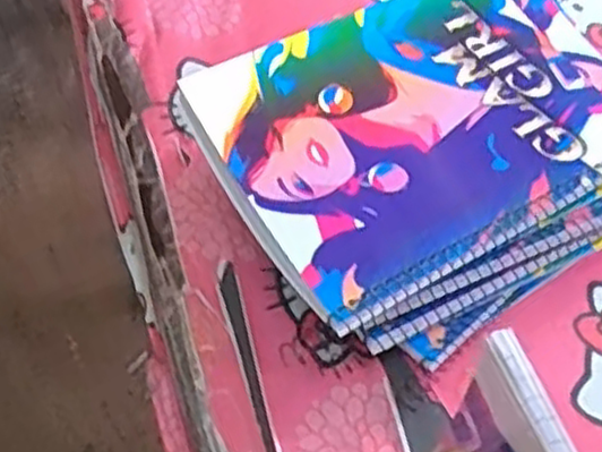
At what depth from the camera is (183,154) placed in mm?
472

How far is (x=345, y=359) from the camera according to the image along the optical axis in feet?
1.31

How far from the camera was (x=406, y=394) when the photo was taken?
388mm

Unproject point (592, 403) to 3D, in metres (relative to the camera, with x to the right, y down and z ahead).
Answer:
(0.137, 0.083, 0.398)

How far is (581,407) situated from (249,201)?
0.18 meters

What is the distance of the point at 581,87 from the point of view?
0.45 meters

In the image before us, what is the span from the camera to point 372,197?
39.4 centimetres

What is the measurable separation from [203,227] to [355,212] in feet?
0.32

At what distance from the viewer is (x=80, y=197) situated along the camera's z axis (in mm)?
1595

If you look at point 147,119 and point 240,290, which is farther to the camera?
point 147,119

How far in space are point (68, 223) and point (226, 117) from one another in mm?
1283

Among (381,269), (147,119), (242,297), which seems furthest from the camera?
(147,119)

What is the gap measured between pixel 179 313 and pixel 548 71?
232 millimetres

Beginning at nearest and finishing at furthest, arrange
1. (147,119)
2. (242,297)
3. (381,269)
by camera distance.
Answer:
(381,269) < (242,297) < (147,119)

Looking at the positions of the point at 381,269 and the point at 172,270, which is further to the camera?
the point at 172,270

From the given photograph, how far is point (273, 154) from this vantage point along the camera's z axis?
0.40 meters

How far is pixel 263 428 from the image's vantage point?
38.2 cm

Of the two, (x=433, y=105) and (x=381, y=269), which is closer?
(x=381, y=269)

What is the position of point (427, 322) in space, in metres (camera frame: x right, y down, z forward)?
(0.059, 0.045, 0.391)

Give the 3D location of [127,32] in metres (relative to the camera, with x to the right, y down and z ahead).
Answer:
(-0.111, -0.123, 0.523)

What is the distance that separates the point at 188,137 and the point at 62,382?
1.01 metres

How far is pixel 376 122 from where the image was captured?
0.42 metres
